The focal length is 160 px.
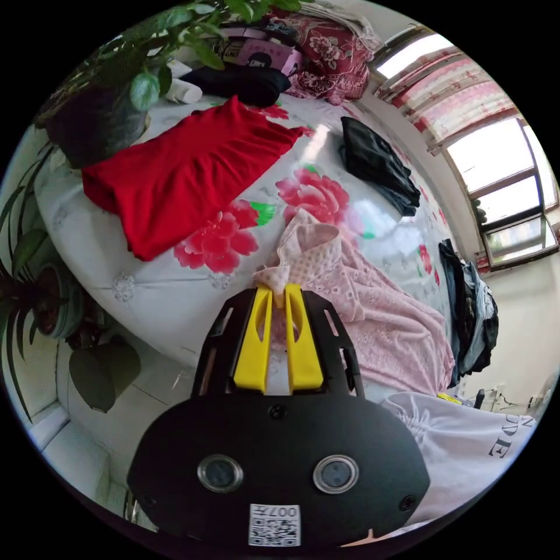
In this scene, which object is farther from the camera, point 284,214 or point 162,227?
point 284,214

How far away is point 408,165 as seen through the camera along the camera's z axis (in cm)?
80.0

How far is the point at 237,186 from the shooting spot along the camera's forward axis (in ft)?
0.701

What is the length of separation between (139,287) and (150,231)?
0.220 ft

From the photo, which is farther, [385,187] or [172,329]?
[385,187]

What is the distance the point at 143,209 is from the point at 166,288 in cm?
9.6

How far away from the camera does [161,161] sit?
154 mm

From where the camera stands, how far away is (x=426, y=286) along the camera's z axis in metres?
0.465

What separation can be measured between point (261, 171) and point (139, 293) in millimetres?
252

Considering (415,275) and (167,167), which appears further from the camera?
(415,275)

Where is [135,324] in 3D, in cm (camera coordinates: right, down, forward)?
(-17.6, 4.8, 14.8)

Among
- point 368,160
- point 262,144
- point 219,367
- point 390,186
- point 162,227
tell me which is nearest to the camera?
point 219,367

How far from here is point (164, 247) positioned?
0.496ft

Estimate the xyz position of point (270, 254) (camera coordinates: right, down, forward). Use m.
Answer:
(-0.015, -0.042, 0.225)

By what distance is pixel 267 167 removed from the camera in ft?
0.786

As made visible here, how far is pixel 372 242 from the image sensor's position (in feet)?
1.103

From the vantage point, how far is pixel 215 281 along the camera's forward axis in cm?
18.8

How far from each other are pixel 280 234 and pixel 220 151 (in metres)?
0.167

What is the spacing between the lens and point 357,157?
1.054ft

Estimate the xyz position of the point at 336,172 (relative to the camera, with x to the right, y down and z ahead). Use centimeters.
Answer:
(13.4, -27.4, 33.4)

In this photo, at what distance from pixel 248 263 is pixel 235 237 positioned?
4.0 centimetres

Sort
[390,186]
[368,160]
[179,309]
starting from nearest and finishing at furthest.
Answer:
[179,309], [368,160], [390,186]

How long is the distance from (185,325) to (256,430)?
16.4 cm
